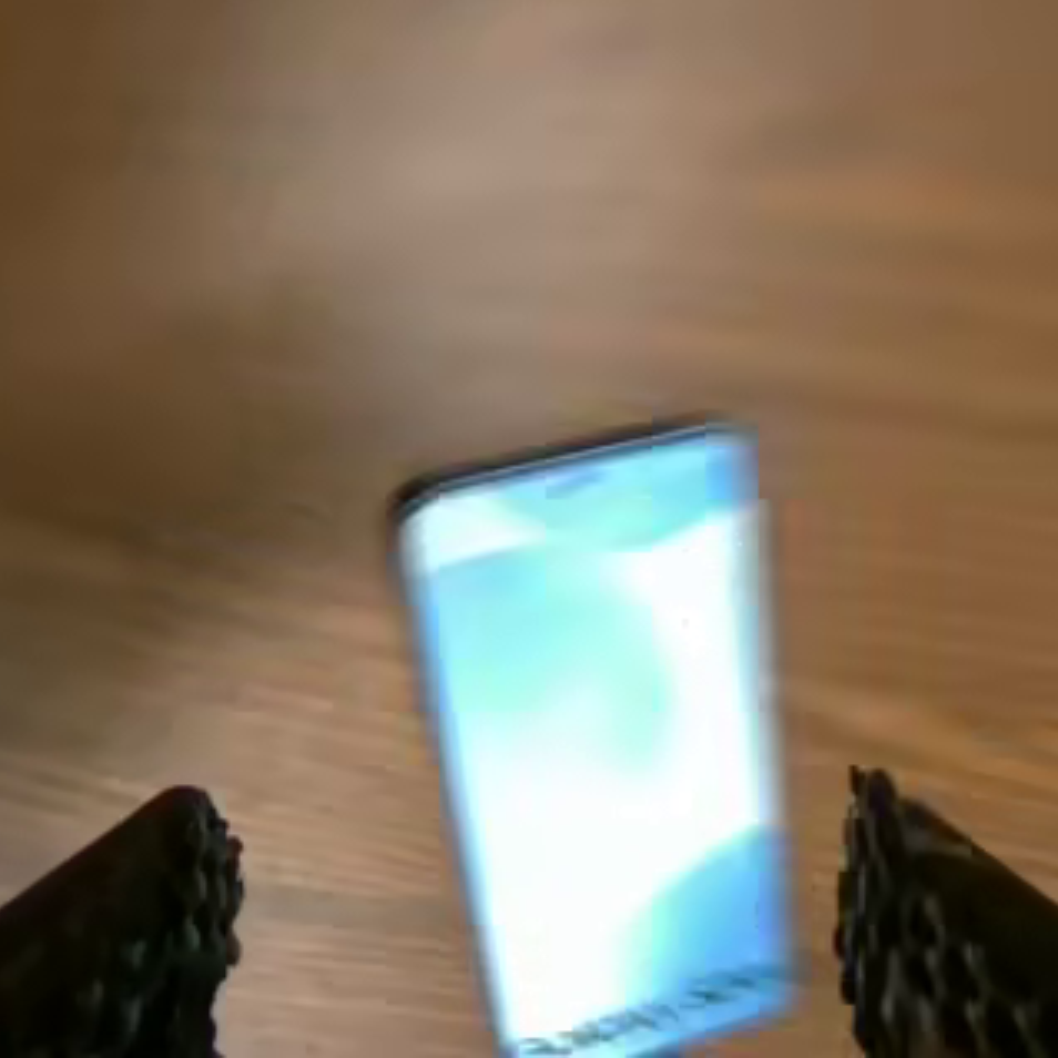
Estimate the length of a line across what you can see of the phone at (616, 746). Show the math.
Physical span: about 7.4 cm
Endpoints: (447, 782), (769, 715)
Span in pixels = sqrt((769 - 447)^2 + (782 - 715)^2) = 329 px
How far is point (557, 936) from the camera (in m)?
0.248
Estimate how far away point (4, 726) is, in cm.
20.9
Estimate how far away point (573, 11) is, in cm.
20.4
